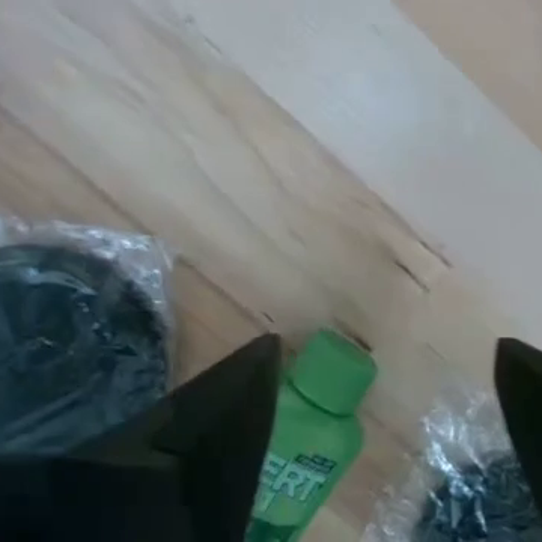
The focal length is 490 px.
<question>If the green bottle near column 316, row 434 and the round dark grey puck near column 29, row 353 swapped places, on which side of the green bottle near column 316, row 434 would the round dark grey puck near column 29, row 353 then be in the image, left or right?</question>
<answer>right</answer>
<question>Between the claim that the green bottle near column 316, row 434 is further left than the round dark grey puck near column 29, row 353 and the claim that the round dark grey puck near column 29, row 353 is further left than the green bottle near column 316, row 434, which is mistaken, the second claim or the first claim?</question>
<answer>the first claim</answer>
